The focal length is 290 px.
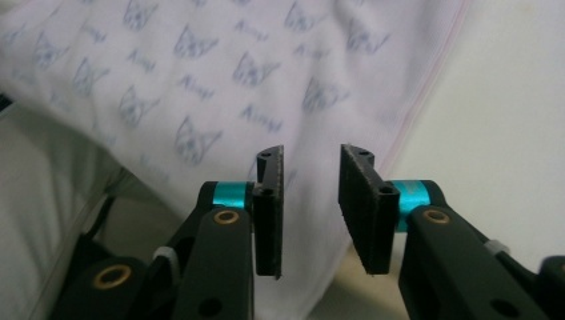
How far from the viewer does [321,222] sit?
0.131 metres

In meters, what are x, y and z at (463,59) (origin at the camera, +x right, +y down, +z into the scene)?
(0.107, -0.059, 0.171)

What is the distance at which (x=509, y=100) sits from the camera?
0.152 meters

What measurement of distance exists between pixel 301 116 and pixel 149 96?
0.094 meters

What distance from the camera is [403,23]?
19.1 centimetres

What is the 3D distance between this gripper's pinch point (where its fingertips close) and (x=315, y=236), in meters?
0.035

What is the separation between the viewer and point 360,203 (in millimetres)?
85

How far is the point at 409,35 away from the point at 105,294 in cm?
20.5

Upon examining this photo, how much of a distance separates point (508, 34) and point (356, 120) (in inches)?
4.42

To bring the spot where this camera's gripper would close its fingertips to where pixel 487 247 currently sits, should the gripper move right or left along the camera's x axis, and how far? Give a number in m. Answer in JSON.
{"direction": "right", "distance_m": 0.037}

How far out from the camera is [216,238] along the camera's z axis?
0.063 m

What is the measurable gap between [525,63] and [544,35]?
2.8 cm

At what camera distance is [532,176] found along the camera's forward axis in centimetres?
13.1

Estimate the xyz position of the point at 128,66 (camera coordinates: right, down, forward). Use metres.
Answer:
(-0.099, -0.061, 0.186)

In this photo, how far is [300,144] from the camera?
0.153 metres

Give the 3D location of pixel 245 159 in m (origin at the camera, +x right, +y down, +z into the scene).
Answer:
(-0.019, 0.000, 0.156)

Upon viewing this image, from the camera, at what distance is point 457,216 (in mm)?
69

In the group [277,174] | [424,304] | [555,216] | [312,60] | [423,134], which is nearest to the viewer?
[424,304]

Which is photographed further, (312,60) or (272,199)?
(312,60)

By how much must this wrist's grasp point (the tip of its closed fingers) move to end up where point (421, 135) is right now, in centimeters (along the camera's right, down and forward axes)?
(6.5, -1.9, 4.1)

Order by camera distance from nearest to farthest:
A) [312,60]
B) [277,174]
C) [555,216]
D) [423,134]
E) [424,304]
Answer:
[424,304]
[277,174]
[555,216]
[423,134]
[312,60]

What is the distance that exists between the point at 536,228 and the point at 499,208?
1.5 centimetres

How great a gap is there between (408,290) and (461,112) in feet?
0.385

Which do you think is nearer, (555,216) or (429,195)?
(429,195)

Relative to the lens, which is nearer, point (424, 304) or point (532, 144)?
point (424, 304)

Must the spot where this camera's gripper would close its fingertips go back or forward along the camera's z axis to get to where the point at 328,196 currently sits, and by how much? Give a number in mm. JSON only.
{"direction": "forward", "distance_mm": 22}

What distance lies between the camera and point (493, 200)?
0.428 ft
